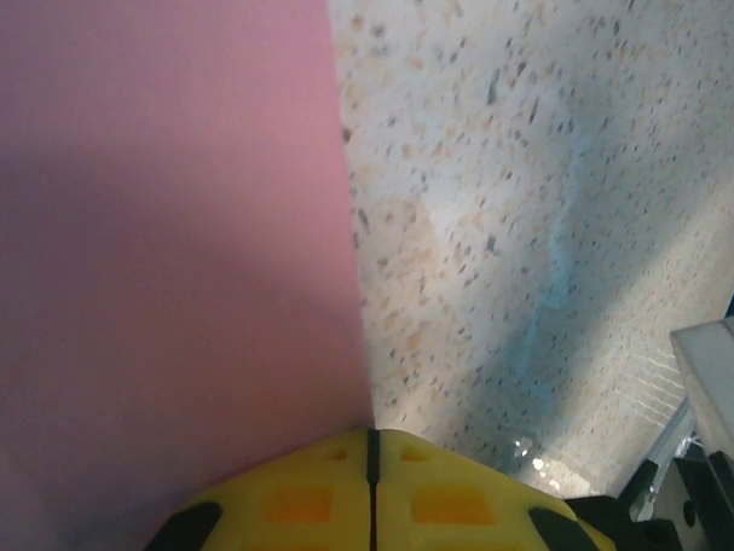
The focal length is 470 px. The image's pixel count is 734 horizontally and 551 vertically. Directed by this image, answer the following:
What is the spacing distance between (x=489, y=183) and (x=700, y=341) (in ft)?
0.174

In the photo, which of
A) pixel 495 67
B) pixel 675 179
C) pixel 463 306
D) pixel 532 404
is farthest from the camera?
pixel 675 179

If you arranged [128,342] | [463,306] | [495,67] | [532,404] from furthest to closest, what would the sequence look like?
[532,404] > [463,306] > [495,67] > [128,342]

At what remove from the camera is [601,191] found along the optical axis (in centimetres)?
13.4

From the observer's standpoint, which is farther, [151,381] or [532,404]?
[532,404]

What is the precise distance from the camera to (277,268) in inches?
2.56

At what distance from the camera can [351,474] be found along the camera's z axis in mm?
70

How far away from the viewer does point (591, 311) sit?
164 millimetres

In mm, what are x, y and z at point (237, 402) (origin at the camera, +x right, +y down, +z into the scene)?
(-19, 19, 69)

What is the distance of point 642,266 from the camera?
0.189 metres

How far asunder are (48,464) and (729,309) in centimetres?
56.0

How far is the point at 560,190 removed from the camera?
0.116 meters

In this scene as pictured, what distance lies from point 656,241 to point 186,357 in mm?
193

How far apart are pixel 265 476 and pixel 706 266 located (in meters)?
0.314

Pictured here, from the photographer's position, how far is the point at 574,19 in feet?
0.311

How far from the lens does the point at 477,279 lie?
10.3 cm

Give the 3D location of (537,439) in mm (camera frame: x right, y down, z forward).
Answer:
(63, 60, 172)

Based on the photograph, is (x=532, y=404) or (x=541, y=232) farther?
(x=532, y=404)

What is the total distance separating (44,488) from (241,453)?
0.085ft

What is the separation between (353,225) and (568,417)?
0.525ft

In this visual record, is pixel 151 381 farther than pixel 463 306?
No

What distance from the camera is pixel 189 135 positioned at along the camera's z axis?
5.1 centimetres

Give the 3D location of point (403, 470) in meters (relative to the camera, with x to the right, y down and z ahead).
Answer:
(0.006, 0.030, 0.071)
